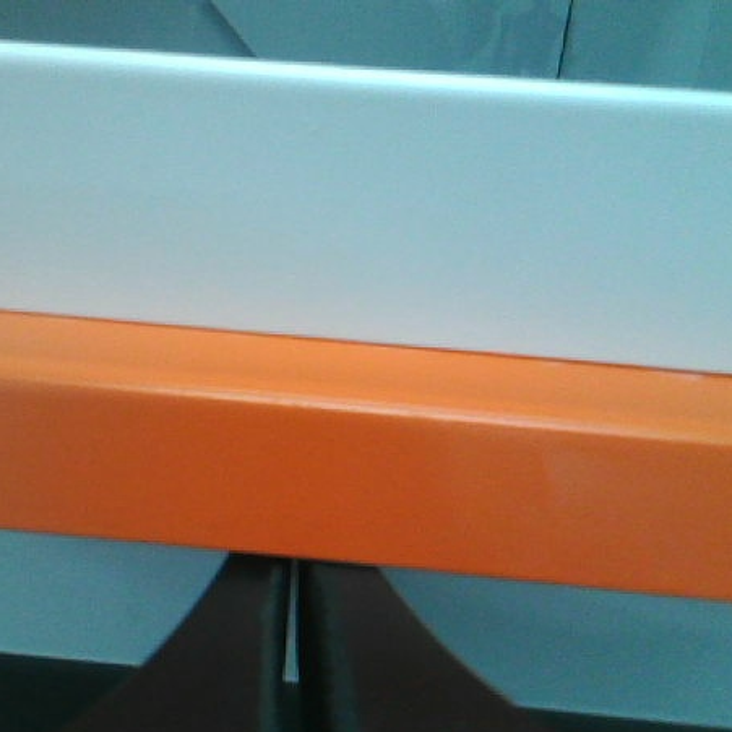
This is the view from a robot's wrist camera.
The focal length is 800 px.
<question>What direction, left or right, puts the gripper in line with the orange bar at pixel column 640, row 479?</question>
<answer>Right for the orange bar at pixel column 640, row 479.</answer>
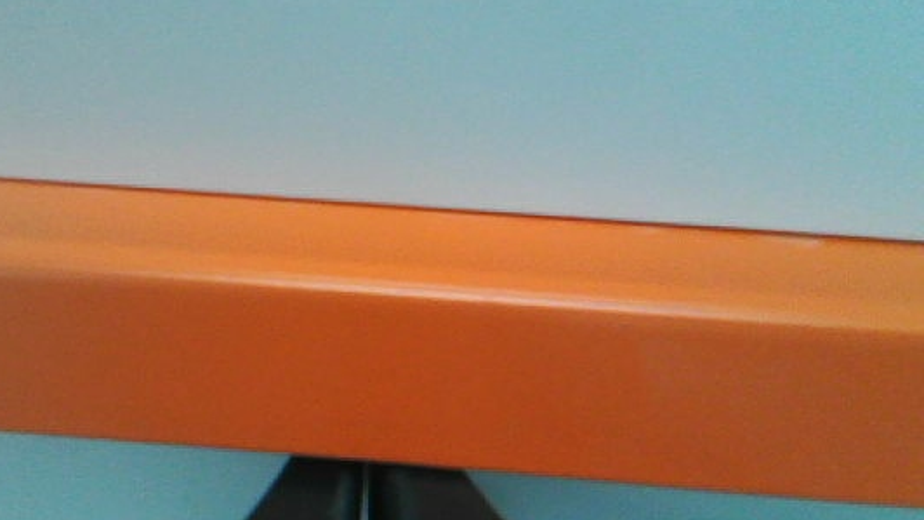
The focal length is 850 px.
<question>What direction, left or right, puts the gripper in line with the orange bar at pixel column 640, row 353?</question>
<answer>Right for the orange bar at pixel column 640, row 353.</answer>
